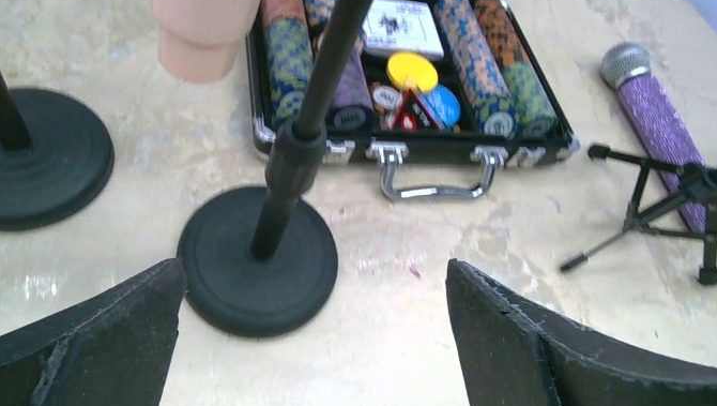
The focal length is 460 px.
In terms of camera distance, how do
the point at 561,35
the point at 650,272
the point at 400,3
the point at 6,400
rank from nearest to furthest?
the point at 6,400
the point at 650,272
the point at 400,3
the point at 561,35

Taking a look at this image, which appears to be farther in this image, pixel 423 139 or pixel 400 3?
pixel 400 3

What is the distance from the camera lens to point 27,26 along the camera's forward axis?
1.163 ft

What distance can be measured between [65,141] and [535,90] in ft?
1.29

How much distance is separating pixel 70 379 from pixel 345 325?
24.5cm

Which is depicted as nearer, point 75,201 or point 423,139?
point 75,201

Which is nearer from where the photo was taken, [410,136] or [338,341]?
[338,341]

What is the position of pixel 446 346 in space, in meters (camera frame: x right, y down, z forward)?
(0.063, 0.102, 0.333)

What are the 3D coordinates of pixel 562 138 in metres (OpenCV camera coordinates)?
(0.189, -0.060, 0.432)

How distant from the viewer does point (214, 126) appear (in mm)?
363

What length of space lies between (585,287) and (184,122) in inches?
14.19

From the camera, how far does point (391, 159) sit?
359 mm

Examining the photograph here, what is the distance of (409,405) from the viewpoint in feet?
1.00

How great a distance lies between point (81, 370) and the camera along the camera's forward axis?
85 millimetres

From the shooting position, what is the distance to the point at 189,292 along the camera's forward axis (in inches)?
11.17

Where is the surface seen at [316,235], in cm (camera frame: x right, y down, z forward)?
(-3.1, 2.3, 32.9)

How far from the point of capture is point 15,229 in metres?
0.28

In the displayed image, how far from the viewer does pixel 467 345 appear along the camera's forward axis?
0.13 metres

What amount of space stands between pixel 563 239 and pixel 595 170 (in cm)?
10.7

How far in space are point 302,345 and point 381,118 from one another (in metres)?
0.21

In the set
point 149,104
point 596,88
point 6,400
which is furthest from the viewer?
point 596,88

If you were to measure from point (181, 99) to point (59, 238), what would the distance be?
0.467 feet

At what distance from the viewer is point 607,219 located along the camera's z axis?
0.45m
